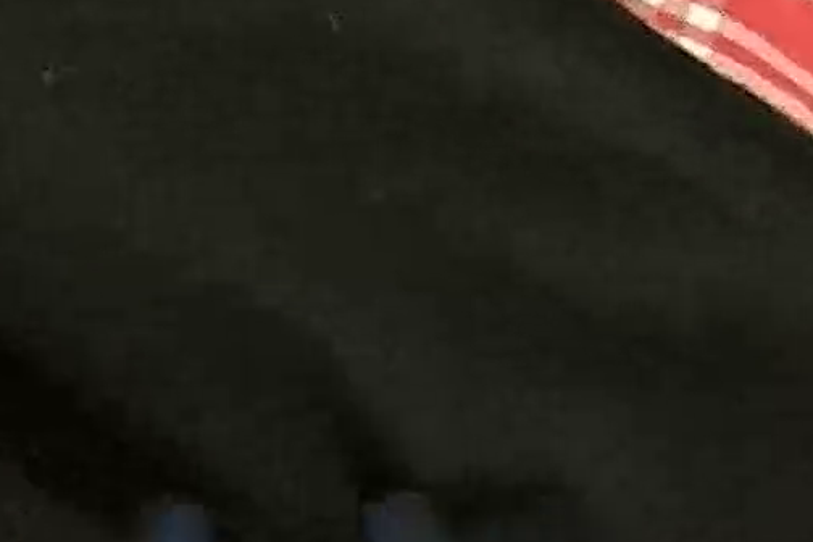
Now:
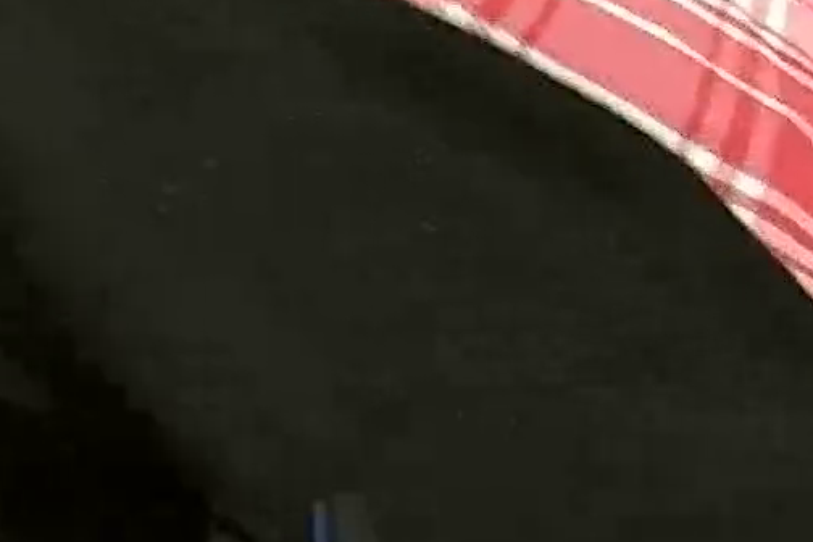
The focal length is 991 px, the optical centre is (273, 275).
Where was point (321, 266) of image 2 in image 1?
[185, 130]
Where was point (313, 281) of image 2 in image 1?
[175, 147]
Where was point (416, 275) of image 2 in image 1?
[300, 130]
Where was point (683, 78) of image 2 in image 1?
out of view
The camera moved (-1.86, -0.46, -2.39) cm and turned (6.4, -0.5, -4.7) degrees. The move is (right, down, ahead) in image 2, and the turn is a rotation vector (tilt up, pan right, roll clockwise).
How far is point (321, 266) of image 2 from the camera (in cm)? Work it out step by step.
In image 1: (185, 130)
Lens distortion: small
Without the rotation = (185, 130) rotated by (-6.4, 0.5, 4.7) degrees = (202, 235)
Parallax in x = 202 - 321 = -119 px
Pixels from centre = 202 - 273 = -71 px
Depth = (focal length × move right - pixels from centre × move ahead) / parallax = (991 × (-1.86) - (-71) × (-2.39)) / (-119) = (-1843.26 - 169.69) / (-119) = -2012.95 / (-119) = 16.9 cm
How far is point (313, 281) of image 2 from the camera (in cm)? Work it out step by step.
In image 1: (175, 147)
Lens distortion: small
Without the rotation = (175, 147) rotated by (-6.4, 0.5, 4.7) degrees = (191, 251)
Parallax in x = 191 - 313 = -122 px
Pixels from centre = 191 - 273 = -82 px
Depth = (focal length × move right - pixels from centre × move ahead) / parallax = (991 × (-1.86) - (-82) × (-2.39)) / (-122) = (-1843.26 - 195.98) / (-122) = -2039.24 / (-122) = 16.7 cm
